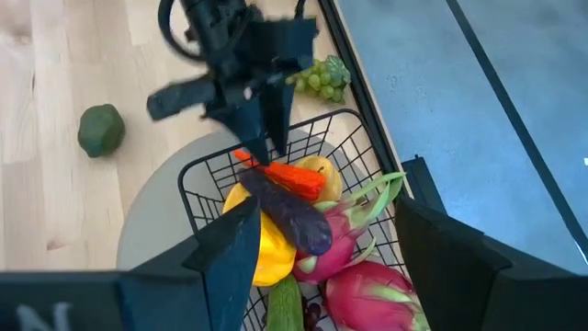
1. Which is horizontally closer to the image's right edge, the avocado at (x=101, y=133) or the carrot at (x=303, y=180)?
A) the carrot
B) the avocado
A
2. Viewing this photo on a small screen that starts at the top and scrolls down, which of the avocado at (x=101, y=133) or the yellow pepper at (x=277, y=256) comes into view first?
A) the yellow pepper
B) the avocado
B
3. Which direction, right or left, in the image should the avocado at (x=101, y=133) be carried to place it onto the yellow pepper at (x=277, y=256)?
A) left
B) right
B
